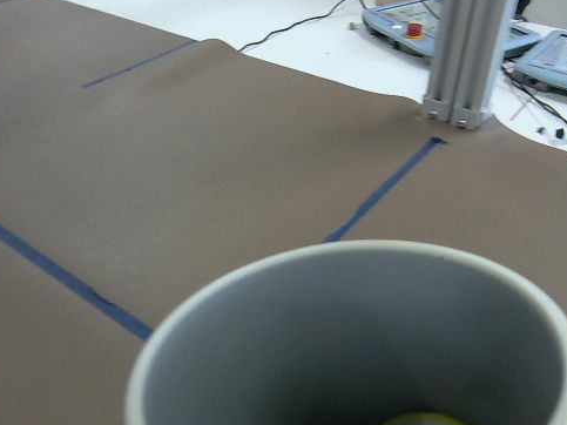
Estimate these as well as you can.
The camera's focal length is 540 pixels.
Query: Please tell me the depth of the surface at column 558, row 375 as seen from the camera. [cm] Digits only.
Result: 9.8
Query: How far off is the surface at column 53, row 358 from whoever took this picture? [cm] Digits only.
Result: 34.8
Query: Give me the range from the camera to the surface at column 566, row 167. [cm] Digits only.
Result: 50.9
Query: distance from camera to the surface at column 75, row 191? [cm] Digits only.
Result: 49.4
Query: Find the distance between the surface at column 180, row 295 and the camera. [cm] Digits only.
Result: 38.9
